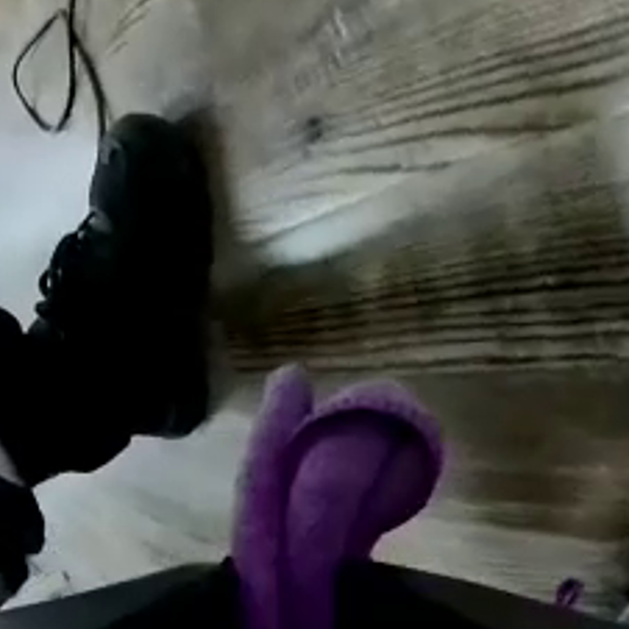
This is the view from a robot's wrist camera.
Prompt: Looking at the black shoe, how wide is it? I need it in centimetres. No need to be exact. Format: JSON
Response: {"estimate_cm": 12}

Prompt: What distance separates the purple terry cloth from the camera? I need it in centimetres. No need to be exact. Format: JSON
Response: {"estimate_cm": 10}

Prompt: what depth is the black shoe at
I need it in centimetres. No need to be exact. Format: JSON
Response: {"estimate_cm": 28}

